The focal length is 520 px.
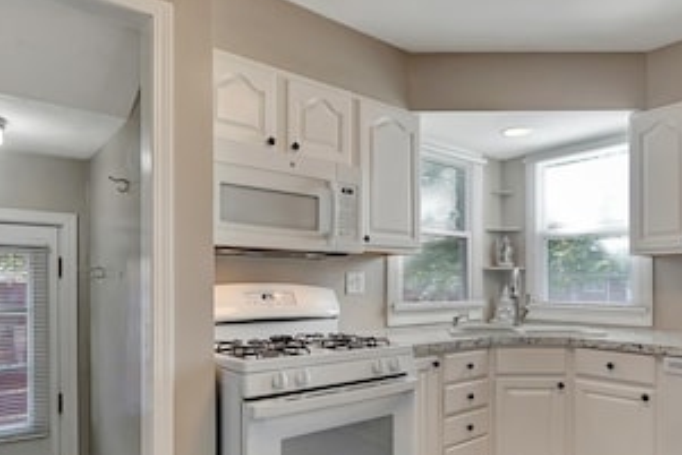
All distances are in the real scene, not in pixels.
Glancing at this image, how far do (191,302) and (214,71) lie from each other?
2.99ft

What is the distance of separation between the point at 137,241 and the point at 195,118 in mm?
533

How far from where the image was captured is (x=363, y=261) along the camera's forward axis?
9.71 ft

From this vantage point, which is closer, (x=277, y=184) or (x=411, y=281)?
(x=277, y=184)

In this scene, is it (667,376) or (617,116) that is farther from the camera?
(617,116)

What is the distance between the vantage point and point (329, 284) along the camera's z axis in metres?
2.82

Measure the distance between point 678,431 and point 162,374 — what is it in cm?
214

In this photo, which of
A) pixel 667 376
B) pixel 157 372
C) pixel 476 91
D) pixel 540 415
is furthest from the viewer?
pixel 476 91

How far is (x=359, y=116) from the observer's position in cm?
268

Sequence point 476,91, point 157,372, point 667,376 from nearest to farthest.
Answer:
point 157,372, point 667,376, point 476,91

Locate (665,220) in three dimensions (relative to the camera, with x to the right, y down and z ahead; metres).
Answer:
(1.75, -0.03, 2.58)

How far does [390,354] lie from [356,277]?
2.89 ft

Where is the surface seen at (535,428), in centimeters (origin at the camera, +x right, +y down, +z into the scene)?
(103, 106, 250)

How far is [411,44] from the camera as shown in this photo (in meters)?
2.98

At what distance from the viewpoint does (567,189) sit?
3425 mm

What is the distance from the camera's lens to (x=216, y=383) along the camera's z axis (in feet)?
6.28

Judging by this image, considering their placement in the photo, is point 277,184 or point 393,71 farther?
point 393,71

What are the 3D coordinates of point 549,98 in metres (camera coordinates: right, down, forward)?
(1.20, -0.71, 2.89)

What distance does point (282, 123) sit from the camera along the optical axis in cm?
244

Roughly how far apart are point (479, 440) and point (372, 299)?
971mm

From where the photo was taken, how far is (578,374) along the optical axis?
2.48 meters

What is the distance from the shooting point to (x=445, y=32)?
2.82 metres

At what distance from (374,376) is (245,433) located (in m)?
0.54
